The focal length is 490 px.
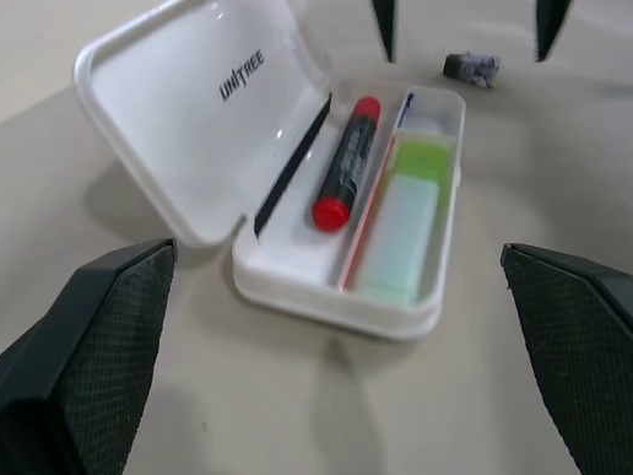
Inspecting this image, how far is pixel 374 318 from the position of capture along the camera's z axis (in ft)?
0.606

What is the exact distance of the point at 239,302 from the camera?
20.5 centimetres

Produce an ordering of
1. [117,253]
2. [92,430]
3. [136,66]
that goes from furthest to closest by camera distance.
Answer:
[136,66], [117,253], [92,430]

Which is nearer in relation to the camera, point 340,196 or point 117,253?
point 117,253

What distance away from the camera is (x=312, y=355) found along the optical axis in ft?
0.615

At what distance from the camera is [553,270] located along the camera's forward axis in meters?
0.086

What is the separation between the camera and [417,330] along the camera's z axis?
18.6 cm

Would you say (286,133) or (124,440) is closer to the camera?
(124,440)

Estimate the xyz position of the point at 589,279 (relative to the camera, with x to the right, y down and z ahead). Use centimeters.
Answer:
(4.3, 0.7, 7.7)

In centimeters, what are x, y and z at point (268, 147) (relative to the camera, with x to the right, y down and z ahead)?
(-2.6, -4.8, 25.6)

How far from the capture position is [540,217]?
25.3 cm

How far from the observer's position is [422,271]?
0.204 metres

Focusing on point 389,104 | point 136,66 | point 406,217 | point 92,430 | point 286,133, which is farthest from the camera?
point 389,104

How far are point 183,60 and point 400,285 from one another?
0.437 feet

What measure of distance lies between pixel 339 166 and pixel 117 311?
186mm

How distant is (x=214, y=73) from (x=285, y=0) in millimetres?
106

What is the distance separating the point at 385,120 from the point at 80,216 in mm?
189

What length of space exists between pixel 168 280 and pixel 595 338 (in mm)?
78

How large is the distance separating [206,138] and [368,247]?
8.6cm

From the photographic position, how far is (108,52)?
0.169 m

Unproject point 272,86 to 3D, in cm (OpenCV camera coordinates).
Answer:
(-2.5, -8.5, 27.1)

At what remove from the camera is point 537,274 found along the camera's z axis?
0.301 ft

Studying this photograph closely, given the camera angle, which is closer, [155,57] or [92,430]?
[92,430]
